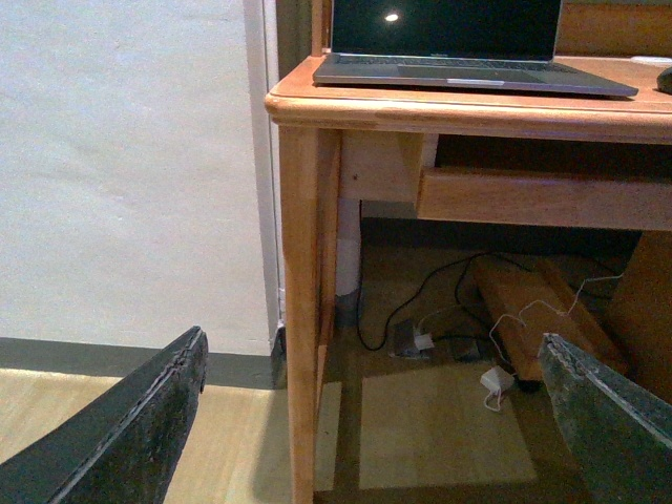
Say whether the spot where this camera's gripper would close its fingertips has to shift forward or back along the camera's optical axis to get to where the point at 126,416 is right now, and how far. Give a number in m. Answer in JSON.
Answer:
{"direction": "back", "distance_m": 0.032}

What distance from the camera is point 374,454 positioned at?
88.0 cm

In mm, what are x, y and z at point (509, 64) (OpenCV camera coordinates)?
(205, -227, 489)

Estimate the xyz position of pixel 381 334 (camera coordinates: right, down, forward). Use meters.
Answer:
(0.132, 0.219, 1.202)

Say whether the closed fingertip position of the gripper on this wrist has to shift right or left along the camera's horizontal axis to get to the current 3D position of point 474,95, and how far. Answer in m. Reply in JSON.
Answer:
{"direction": "right", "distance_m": 0.114}

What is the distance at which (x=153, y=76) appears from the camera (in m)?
0.631

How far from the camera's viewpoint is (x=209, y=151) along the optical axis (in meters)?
0.694

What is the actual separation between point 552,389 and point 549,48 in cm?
58.1

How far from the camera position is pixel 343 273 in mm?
1085

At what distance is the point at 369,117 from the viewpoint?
1.118 ft

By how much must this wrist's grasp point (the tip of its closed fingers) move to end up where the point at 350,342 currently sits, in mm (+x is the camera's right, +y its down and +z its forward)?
(32, 216, 1070)

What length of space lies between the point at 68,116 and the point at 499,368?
3.508 feet

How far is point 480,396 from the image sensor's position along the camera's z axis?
101.9 centimetres

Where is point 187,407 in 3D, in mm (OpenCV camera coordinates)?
(-32, 32, 90)

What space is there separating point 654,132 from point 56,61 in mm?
764

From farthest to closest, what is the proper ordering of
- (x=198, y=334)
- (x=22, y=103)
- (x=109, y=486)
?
(x=22, y=103), (x=198, y=334), (x=109, y=486)

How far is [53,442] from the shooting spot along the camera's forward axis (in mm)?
64

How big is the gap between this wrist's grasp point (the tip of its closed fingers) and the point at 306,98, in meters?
0.290

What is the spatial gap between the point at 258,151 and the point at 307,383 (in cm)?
38.1

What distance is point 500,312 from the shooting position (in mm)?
1204

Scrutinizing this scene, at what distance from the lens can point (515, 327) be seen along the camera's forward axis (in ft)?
3.670

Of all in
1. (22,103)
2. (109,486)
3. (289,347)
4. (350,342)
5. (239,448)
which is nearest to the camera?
(109,486)

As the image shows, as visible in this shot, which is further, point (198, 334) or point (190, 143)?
point (190, 143)

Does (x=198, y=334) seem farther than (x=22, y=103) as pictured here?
No

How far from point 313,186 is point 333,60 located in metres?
0.175

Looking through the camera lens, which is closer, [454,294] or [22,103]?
[22,103]

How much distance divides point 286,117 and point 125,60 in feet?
1.388
